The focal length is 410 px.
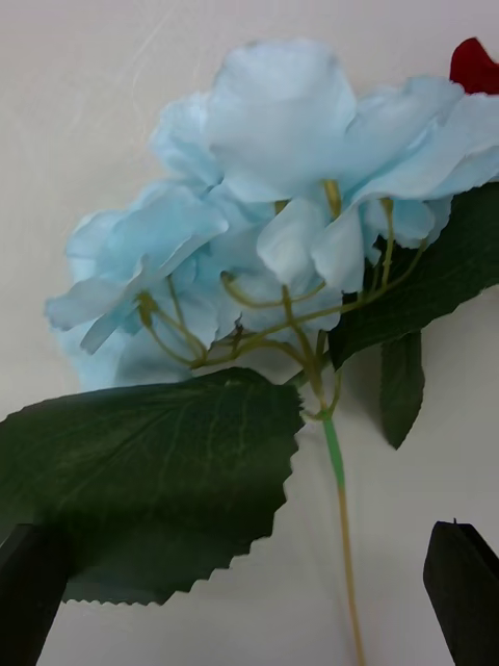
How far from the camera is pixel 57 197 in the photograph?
18.1 cm

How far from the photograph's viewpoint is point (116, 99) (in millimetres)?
182

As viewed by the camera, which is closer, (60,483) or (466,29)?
(60,483)

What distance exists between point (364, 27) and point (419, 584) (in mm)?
252

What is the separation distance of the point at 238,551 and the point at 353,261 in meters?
0.079

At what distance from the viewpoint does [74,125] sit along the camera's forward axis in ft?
0.595

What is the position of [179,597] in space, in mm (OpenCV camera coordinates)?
(-30, 116, 177)

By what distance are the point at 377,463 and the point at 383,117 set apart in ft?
0.454

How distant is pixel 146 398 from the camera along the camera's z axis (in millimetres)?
120

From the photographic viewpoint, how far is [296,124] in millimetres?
101

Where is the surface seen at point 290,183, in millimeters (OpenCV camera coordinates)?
(11, -40, 108)

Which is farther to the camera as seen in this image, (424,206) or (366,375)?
(366,375)

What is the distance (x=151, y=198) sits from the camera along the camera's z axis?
119 millimetres

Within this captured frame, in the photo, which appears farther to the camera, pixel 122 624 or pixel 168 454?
pixel 122 624

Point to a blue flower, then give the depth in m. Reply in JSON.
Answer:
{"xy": [282, 188], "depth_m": 0.108}

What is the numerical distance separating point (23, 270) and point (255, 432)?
0.139 meters

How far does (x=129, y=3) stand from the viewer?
7.20 inches

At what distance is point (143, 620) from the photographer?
17.7cm
